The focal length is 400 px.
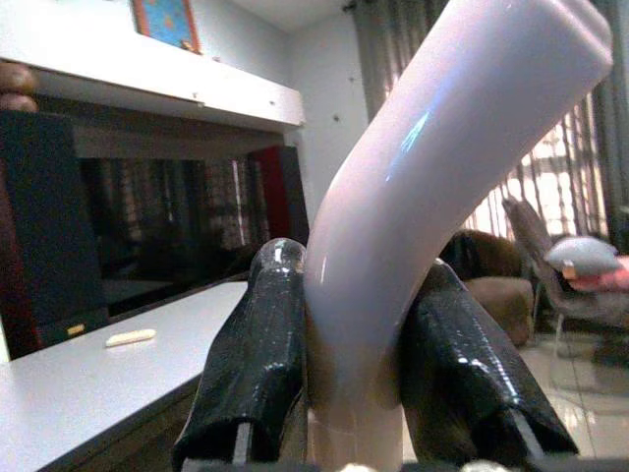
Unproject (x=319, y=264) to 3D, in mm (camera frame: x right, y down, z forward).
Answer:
(1, 6, 69)

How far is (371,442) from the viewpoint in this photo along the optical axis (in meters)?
0.078

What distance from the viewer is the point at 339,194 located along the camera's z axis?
6.8 cm

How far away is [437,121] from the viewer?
0.060 m

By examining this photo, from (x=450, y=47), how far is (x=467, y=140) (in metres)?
0.015

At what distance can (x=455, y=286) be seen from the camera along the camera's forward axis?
72mm

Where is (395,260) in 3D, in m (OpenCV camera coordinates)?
(0.014, 0.005, 0.064)

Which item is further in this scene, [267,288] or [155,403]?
[155,403]

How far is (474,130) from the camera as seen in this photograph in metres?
0.060

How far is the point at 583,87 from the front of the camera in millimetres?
62

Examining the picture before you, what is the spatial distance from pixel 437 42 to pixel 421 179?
22 millimetres

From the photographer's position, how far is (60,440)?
584mm

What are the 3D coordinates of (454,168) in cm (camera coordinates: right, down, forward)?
(2.2, -1.0, 6.1)

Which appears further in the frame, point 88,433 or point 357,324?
point 88,433

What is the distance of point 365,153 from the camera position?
2.62 inches

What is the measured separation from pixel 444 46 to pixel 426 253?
1.28 inches

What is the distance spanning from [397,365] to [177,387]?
2.355 ft

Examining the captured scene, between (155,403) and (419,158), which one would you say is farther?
(155,403)

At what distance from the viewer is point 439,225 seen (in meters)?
0.064

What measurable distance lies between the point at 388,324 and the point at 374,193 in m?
0.023
